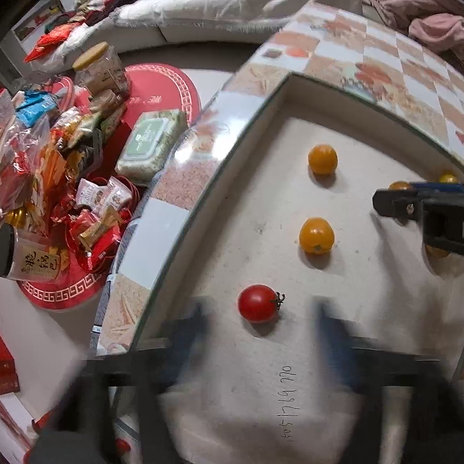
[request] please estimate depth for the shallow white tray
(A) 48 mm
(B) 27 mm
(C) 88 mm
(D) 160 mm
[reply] D
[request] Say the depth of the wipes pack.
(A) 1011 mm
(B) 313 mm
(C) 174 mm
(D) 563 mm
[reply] B
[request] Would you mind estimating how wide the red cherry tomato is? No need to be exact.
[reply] 23 mm
